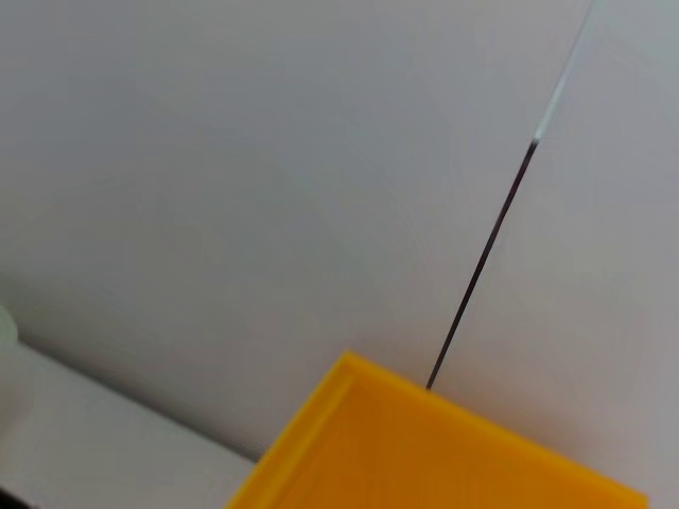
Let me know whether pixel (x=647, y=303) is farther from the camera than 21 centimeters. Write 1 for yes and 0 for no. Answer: 1
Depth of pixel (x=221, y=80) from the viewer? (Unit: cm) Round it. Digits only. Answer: 37
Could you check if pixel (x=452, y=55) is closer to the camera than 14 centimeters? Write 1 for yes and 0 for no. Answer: 0
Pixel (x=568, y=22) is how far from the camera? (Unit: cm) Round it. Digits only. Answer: 31
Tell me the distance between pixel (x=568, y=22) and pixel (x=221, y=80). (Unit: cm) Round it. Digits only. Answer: 19
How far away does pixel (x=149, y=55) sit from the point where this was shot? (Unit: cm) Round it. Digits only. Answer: 37
